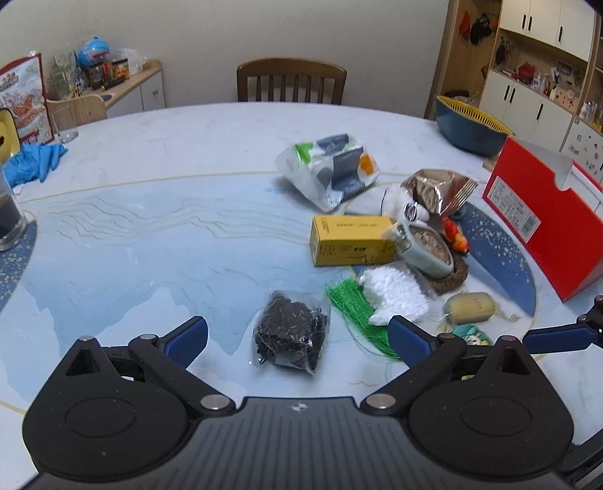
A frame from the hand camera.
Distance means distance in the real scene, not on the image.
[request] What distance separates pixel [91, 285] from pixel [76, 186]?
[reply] 21.5cm
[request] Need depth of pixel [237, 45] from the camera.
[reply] 93.1cm
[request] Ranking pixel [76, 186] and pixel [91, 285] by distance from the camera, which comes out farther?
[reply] pixel [76, 186]
